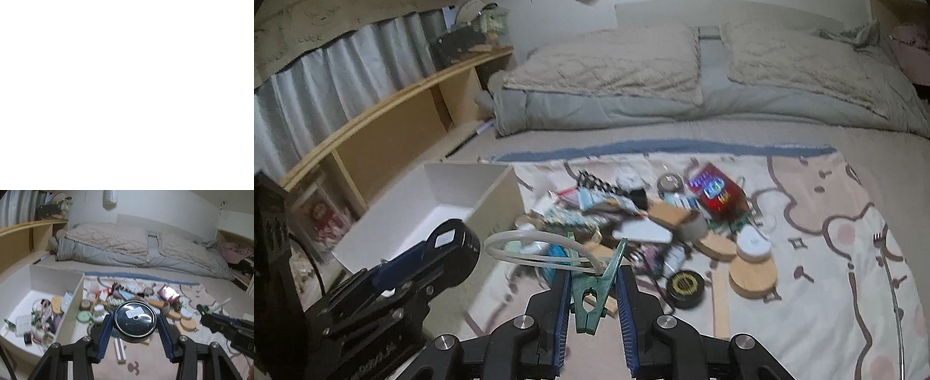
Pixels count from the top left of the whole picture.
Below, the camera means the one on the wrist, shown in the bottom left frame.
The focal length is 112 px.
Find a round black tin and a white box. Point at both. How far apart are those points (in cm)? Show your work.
Round black tin: at (135, 321), depth ~ 11.2 cm
White box: at (71, 310), depth ~ 23.7 cm
Difference across the image ~ 15.3 cm
Depth difference = 23.7 - 11.2 = 12.5 cm
Straight-line distance = sqrt(difference across the image**2 + depth difference**2) = sqrt(15.3**2 + 12.5**2) = 19.8 cm
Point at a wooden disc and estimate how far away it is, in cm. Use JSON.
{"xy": [56, 304], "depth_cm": 30.6}
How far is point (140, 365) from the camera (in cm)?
22.2
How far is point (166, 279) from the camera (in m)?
0.67
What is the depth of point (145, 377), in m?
0.20
